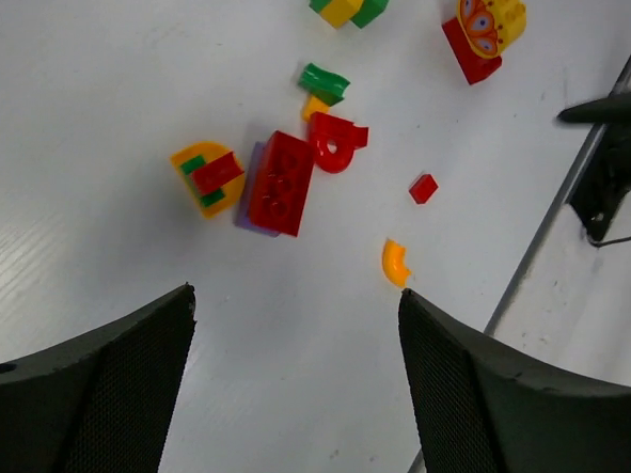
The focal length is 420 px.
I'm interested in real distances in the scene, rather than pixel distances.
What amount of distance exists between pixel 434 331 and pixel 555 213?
45.6 cm

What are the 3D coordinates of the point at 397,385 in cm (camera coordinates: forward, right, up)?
(36.9, 7.3, -13.3)

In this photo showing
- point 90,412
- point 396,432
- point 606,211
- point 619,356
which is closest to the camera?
point 90,412

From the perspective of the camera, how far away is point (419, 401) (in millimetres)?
120

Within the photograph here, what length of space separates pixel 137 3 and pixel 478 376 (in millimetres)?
297

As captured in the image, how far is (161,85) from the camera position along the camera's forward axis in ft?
0.901

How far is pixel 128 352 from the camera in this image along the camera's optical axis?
3.82 inches

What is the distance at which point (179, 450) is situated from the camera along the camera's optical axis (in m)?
0.277

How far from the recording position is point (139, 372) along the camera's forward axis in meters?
0.103

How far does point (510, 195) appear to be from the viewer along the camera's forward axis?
447mm

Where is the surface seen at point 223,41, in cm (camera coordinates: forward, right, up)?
(29.5, -6.5, 13.8)

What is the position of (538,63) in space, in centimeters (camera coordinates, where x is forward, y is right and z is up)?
(47.2, 25.1, 19.4)

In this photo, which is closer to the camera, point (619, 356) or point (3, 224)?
point (3, 224)

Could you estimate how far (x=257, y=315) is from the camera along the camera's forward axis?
1.003ft

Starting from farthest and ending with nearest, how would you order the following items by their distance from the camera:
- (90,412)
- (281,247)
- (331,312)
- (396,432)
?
(396,432), (331,312), (281,247), (90,412)

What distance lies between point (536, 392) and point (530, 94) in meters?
0.488

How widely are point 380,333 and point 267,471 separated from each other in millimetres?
141

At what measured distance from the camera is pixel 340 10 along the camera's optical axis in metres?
0.319

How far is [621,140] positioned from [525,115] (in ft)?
0.547

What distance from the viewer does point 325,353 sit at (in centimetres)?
33.4

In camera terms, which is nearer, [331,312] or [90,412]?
[90,412]

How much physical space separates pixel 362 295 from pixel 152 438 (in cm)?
25.5
